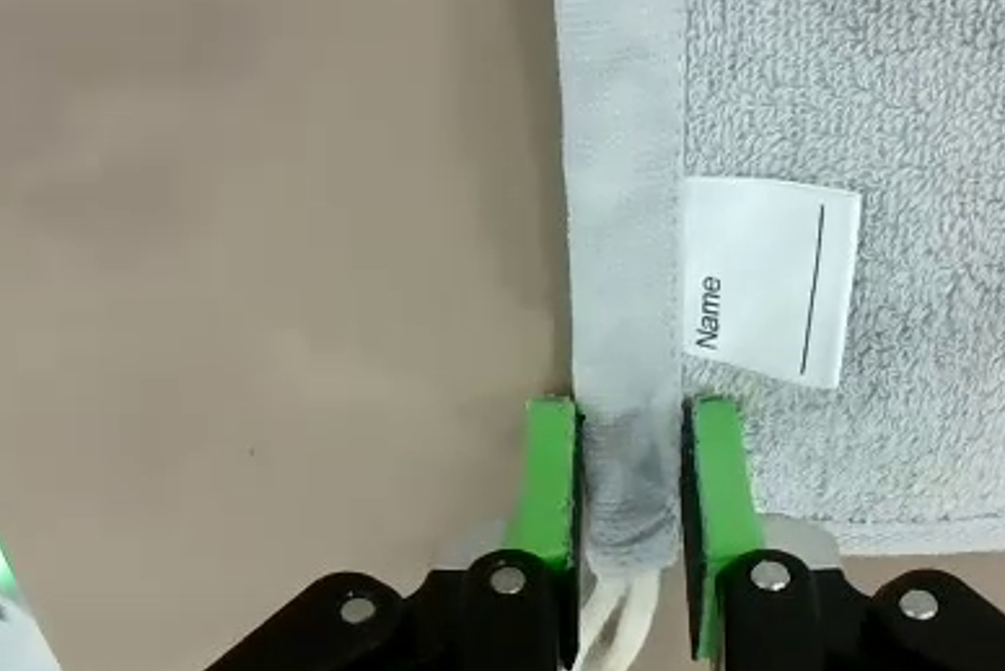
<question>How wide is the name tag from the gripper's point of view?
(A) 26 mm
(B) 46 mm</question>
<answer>(A)</answer>
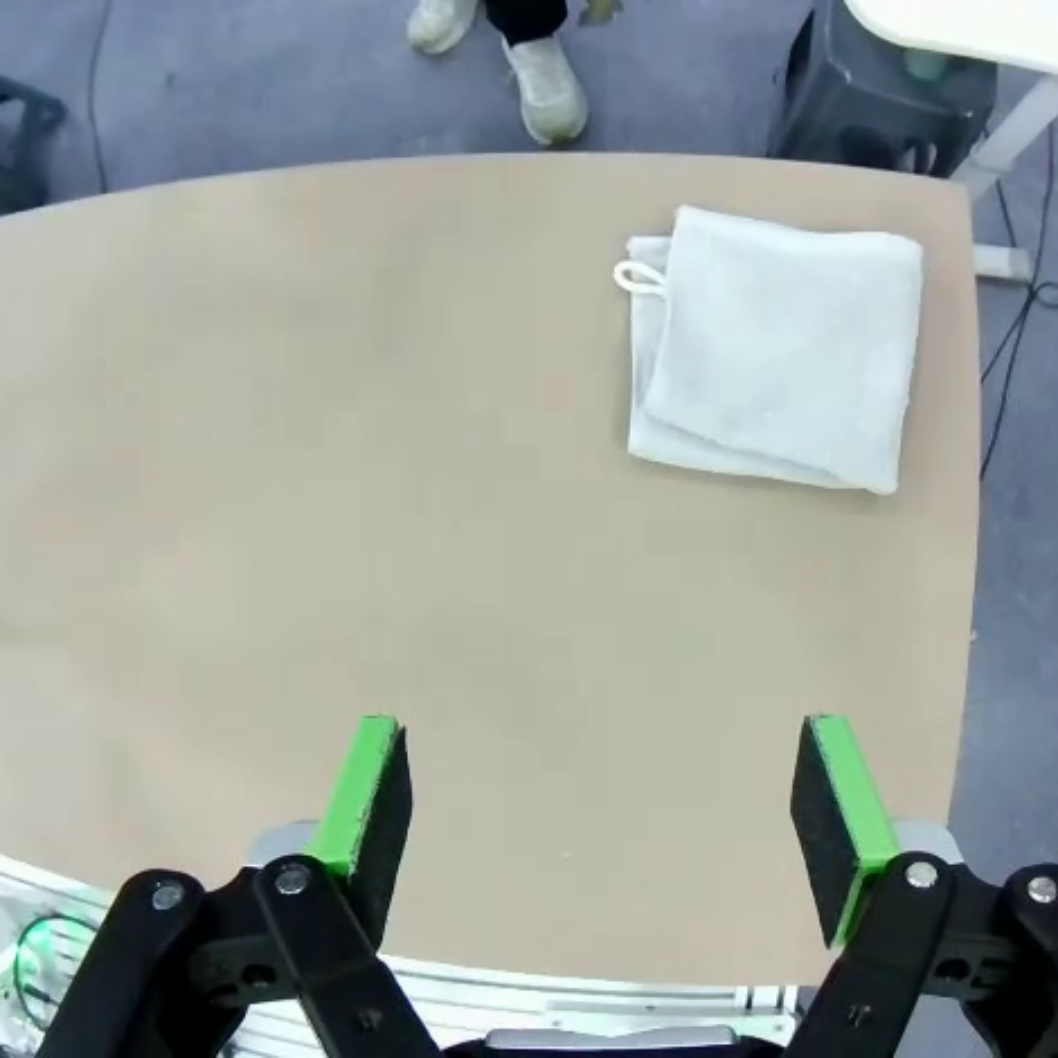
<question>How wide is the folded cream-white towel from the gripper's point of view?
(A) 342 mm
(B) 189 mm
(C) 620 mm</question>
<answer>(B)</answer>
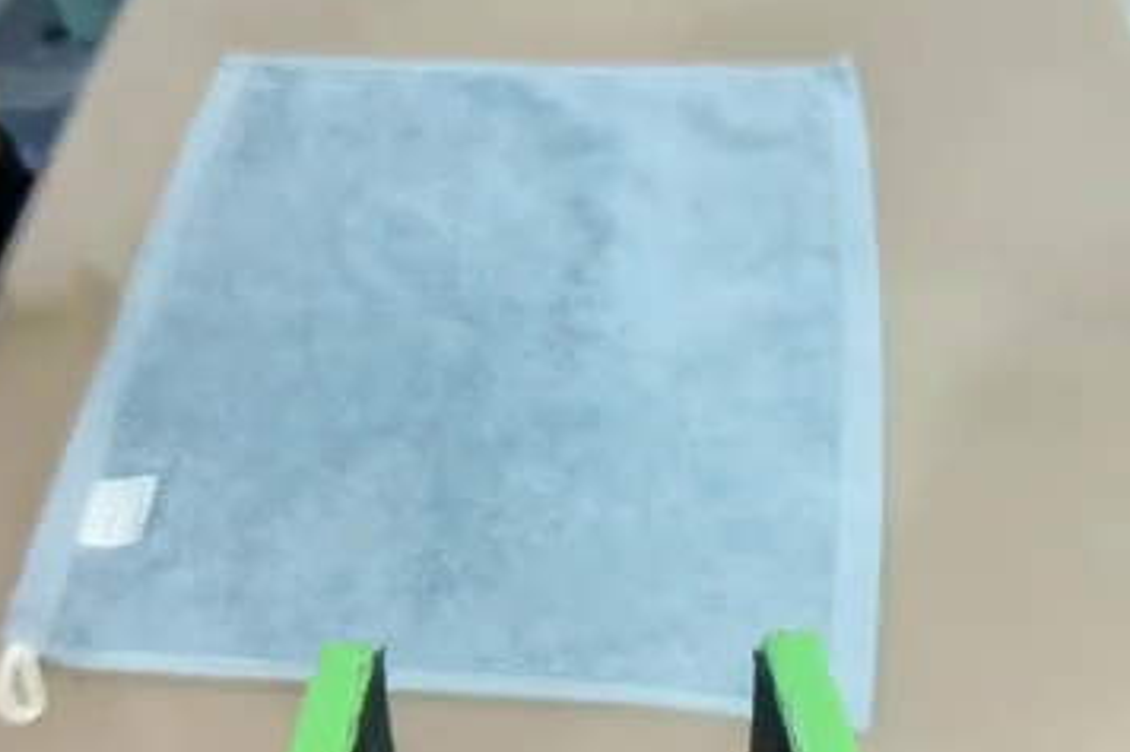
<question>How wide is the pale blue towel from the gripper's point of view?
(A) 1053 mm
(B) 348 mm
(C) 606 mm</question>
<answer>(B)</answer>
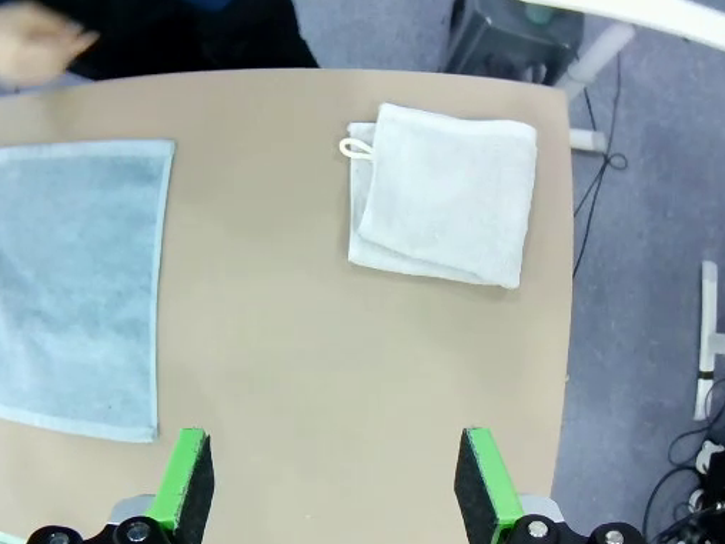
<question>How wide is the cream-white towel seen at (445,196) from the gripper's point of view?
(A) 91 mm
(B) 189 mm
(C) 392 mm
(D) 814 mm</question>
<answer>(B)</answer>
